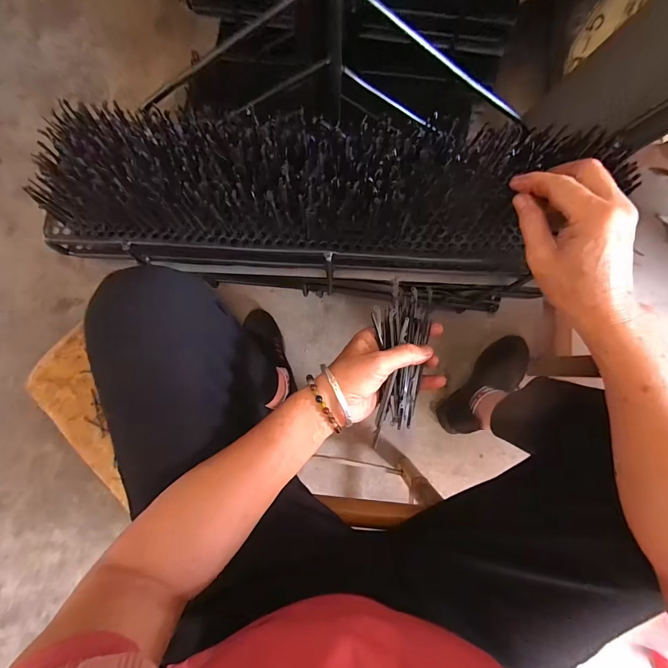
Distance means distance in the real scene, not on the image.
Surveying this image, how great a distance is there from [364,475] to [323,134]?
65.5 cm

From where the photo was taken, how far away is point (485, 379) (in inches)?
29.93

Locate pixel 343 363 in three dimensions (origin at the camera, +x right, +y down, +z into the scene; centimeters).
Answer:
(0.9, 2.7, 31.4)

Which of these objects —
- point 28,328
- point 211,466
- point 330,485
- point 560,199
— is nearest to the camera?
point 560,199

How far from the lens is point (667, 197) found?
818mm

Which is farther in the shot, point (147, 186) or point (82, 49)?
point (82, 49)

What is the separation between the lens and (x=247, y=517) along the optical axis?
294 millimetres

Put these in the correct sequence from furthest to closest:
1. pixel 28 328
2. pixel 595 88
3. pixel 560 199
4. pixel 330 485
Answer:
1. pixel 28 328
2. pixel 330 485
3. pixel 595 88
4. pixel 560 199

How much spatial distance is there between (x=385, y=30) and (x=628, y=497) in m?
0.806

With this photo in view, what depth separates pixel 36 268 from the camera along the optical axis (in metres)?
0.819

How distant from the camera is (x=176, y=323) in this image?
32.2 centimetres

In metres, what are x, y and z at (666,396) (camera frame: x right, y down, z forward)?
(0.232, 0.043, 0.239)

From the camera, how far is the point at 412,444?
0.760 metres

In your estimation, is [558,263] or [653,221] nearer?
[558,263]

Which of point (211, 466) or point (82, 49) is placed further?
point (82, 49)

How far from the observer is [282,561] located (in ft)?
1.231

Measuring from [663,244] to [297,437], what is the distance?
3.306 feet

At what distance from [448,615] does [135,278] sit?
18.19 inches

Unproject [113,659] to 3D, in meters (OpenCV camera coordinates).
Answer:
(-0.122, 0.180, 0.189)

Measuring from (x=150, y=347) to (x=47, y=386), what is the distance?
0.600 m

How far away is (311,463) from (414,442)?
23.2 cm

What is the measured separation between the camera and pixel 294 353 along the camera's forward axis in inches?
30.63

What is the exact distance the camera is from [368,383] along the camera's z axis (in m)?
0.303
